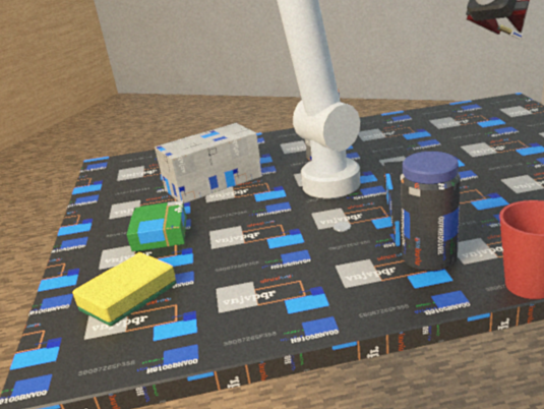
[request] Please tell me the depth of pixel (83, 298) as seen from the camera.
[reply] 697 mm
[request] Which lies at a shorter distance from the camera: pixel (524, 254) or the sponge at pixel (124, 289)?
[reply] pixel (524, 254)
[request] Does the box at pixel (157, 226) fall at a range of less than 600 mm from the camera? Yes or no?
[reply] no
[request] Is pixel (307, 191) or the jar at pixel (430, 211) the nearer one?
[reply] the jar at pixel (430, 211)
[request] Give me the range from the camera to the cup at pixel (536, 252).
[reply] 591 mm
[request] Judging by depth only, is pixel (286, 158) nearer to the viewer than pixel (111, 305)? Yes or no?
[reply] no
